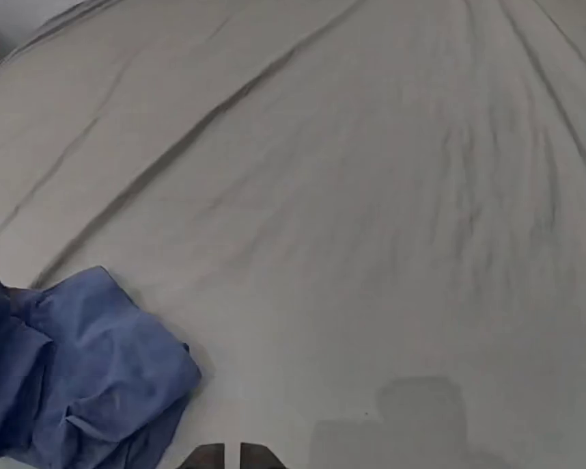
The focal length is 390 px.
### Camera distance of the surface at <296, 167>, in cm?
Estimated at 37.4 centimeters.

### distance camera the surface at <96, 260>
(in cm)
The surface at <96, 260> sits about 34.8 centimeters away.

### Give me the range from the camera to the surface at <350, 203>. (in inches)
Roughly 13.2 inches from the viewpoint.

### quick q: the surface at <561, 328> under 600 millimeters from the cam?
Yep

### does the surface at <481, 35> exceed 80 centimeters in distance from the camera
Nope

